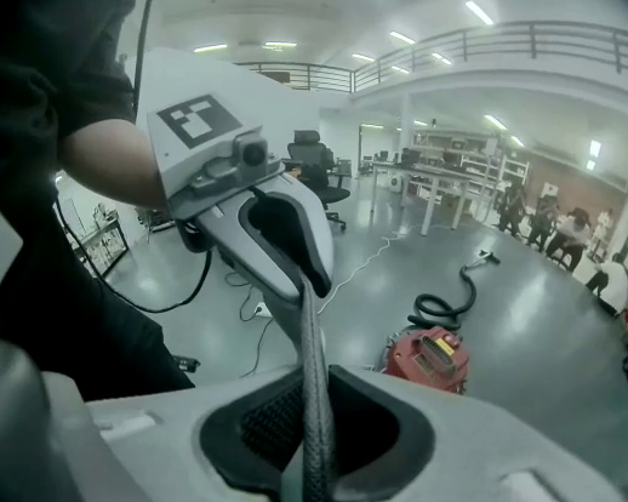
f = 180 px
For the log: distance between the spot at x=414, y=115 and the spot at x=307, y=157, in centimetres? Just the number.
304.0
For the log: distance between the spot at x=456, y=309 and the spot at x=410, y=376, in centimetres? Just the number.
79.1
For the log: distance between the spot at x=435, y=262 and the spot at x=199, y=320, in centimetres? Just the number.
173.9
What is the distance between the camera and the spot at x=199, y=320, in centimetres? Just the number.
93.3
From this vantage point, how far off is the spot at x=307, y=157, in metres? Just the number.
1.831
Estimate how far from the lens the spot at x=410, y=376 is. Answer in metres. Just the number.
0.300
